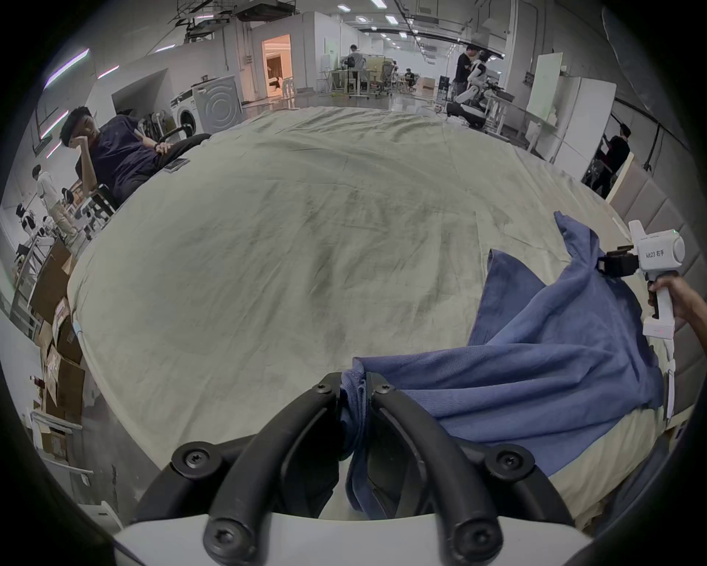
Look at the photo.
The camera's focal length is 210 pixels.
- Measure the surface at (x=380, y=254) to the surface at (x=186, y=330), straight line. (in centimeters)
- I get 21 cm.
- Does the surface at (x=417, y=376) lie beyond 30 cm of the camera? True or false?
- False.
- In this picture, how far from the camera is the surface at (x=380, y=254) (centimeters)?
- The surface at (x=380, y=254) sits about 21 cm away.
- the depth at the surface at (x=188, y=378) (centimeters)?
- I'd estimate 13 cm.
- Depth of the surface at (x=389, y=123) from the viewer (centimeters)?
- Roughly 52 cm from the viewpoint.
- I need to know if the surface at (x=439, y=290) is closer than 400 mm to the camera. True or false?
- True.
